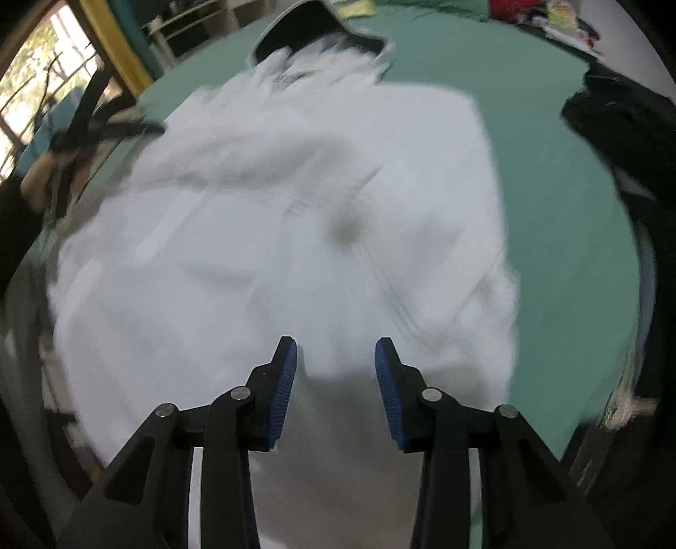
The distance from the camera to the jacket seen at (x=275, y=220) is 0.152 metres.
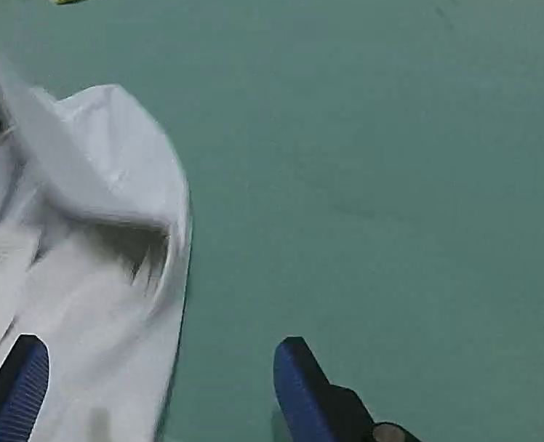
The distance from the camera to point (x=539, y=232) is 0.235 metres.
